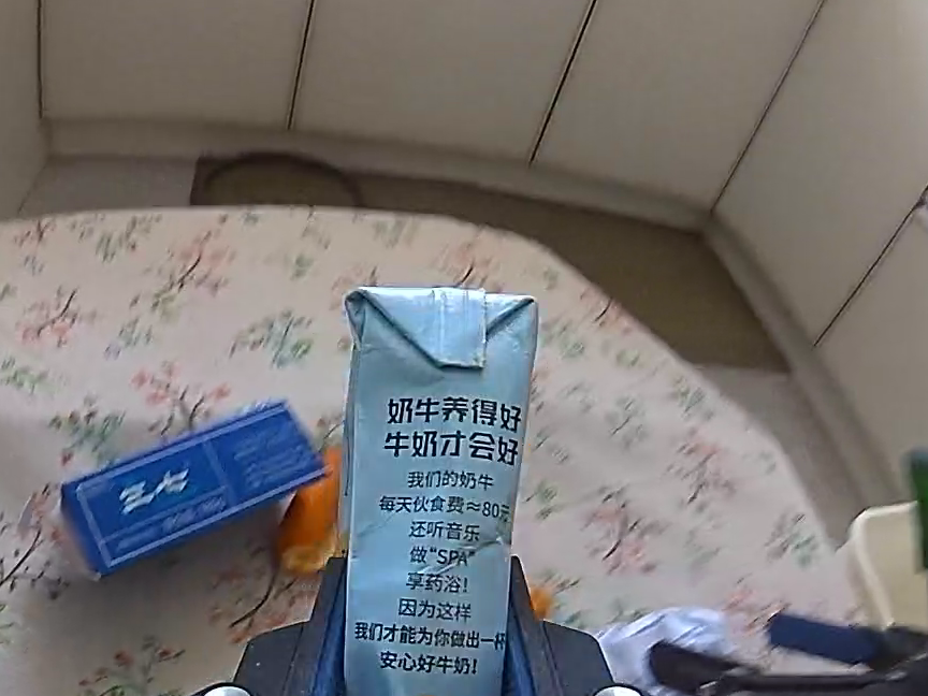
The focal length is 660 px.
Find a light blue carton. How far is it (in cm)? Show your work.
Pixel: (441, 362)
Edge pixels: (348, 565), (509, 571)
Apparent size = √((509 − 348)² + (571 − 565)²) = 161 px
Real size ≈ 2.4 cm
Distance = focal length × real size / apparent size = 660 × 2.4 / 161 = 9.8 cm
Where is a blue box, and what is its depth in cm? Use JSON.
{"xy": [179, 488], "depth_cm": 25.5}
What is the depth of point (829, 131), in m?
0.869
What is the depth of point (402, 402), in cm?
10.3
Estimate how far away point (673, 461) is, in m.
0.417
